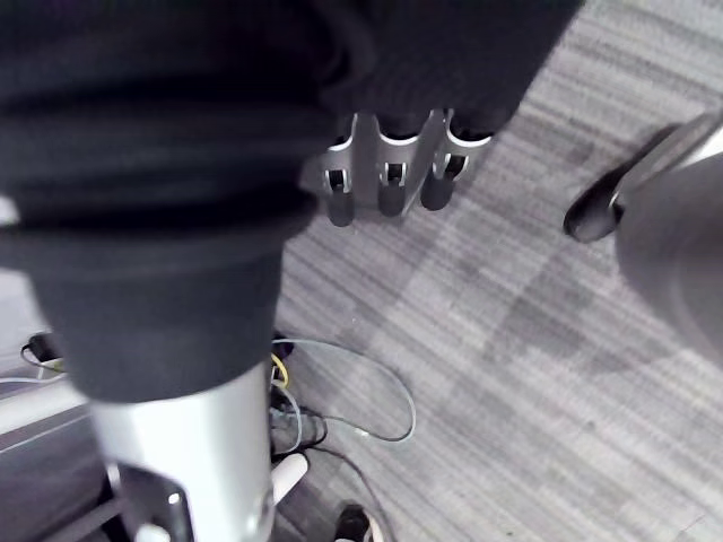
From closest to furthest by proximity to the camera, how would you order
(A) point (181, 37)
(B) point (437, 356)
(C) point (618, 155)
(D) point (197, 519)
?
1. (A) point (181, 37)
2. (D) point (197, 519)
3. (C) point (618, 155)
4. (B) point (437, 356)

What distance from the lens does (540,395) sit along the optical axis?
2.035 feet

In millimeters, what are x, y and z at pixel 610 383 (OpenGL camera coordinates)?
(440, -170, -581)

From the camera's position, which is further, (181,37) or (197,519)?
(197,519)

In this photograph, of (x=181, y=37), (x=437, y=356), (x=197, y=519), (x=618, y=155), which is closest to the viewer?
(x=181, y=37)

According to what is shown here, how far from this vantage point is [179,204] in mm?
47

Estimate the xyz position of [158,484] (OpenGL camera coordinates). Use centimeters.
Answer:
(-3.8, -3.9, -6.5)

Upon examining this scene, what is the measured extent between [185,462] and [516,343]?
25.69 inches

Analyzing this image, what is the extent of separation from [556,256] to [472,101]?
0.601 meters

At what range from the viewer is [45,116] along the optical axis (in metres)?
0.035

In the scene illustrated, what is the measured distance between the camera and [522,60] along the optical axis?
62mm

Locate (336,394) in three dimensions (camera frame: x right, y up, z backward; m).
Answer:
(-0.037, -0.244, -0.750)

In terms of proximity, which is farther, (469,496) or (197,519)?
(469,496)

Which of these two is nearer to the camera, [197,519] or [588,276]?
[197,519]

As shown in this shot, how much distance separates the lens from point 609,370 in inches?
22.76

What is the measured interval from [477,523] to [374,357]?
390 millimetres

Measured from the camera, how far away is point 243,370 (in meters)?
0.064

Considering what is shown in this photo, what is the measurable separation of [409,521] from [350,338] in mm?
417

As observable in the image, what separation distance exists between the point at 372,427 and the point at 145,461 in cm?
72.9

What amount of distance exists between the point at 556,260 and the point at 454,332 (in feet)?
0.705

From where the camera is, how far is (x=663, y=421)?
1.842 ft

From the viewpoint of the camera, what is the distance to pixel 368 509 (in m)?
0.763

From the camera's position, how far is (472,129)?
10.6 centimetres
